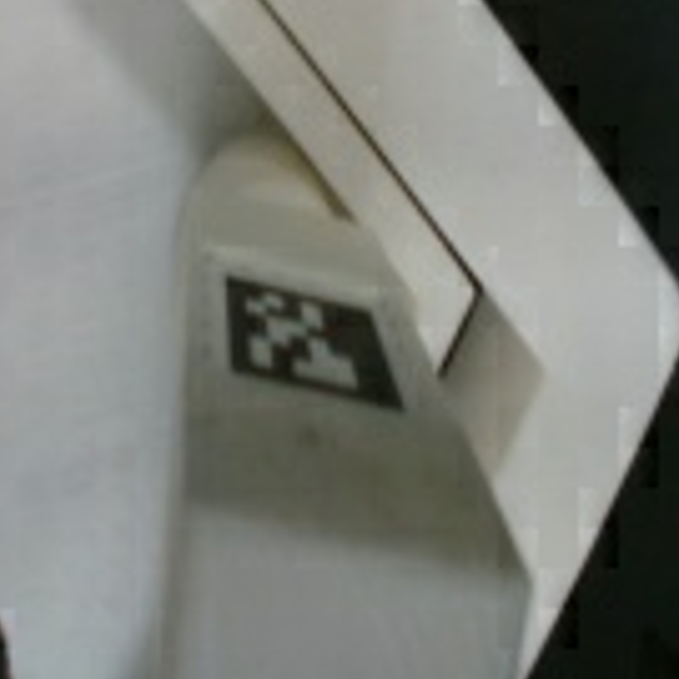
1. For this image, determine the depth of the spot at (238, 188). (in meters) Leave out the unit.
0.136
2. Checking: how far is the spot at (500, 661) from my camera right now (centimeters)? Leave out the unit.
7.3
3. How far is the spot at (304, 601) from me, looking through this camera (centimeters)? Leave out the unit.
6.9
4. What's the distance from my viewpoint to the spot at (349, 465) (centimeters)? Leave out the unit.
7.7
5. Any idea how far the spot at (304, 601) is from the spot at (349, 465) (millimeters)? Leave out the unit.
11
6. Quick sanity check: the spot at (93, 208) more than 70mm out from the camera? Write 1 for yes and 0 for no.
1
